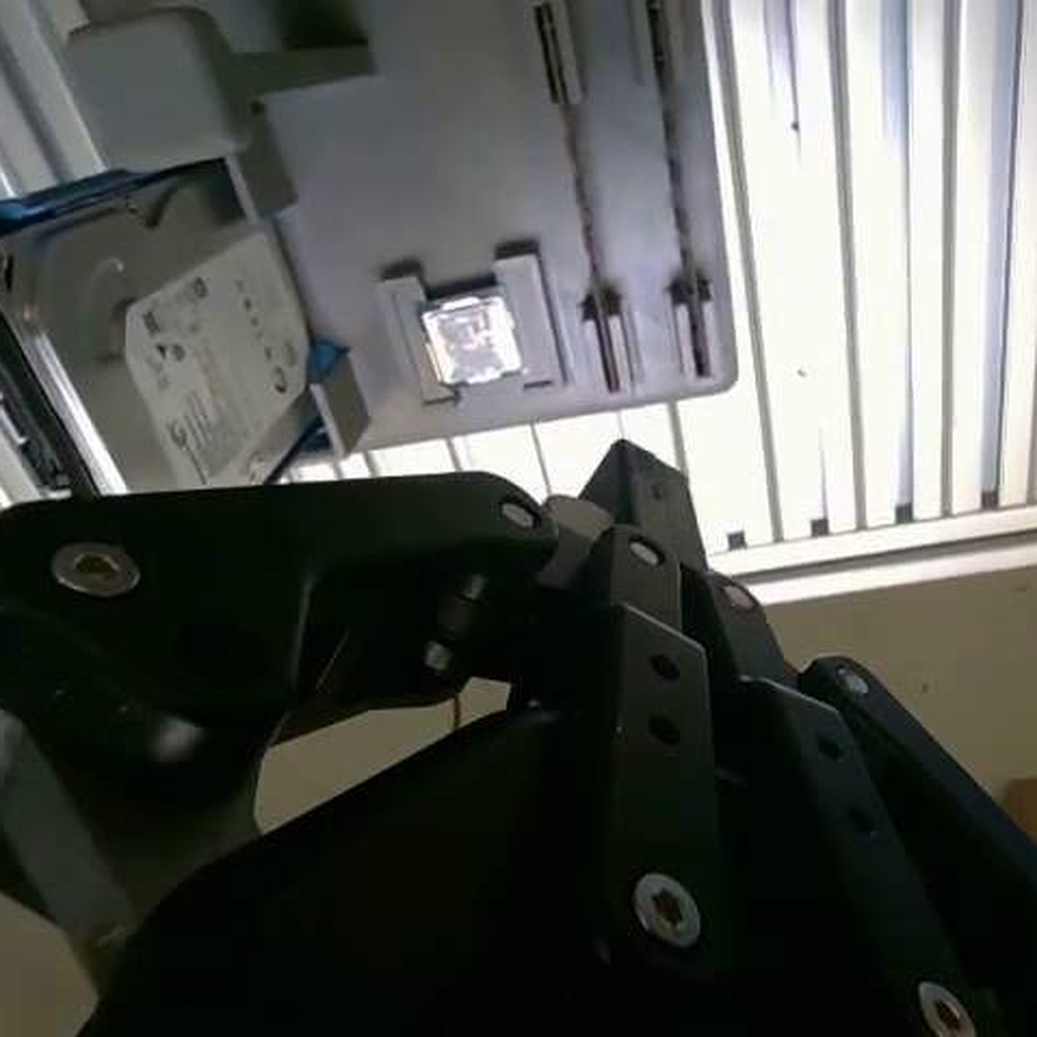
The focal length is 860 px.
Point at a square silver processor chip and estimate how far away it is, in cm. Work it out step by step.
Location: (473, 347)
Opposite edges: (460, 298), (482, 382)
Apparent size = √((482 - 460)² + (382 - 298)²) = 87 px
Real size ≈ 3.4 cm
Depth = focal length × real size / apparent size = 860 × 3.4 / 87 = 33.6 cm
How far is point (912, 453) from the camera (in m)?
0.389
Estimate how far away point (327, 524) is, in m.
0.092
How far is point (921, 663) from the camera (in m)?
1.458
